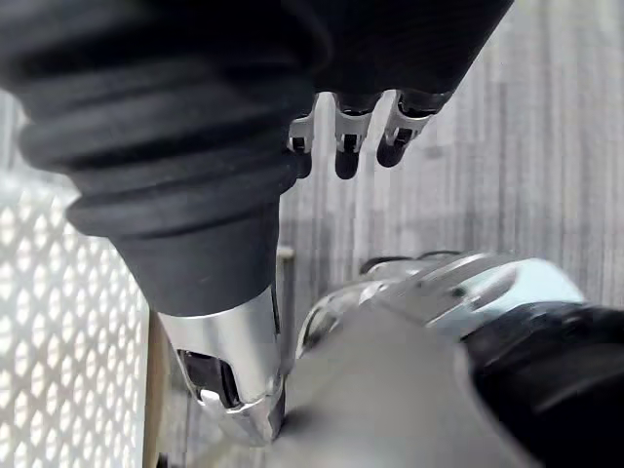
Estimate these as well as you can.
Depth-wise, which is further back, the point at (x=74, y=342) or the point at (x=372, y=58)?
The point at (x=74, y=342), it's more distant.
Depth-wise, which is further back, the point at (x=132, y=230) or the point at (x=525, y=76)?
The point at (x=525, y=76), it's more distant.
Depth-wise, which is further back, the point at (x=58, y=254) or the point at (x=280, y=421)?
The point at (x=58, y=254), it's more distant.
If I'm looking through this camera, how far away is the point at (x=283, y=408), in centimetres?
9.8 centimeters.
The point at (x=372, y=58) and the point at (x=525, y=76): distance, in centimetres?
approx 68.1 centimeters
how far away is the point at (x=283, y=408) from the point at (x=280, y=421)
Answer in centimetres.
Best guess: 0.6 centimeters.
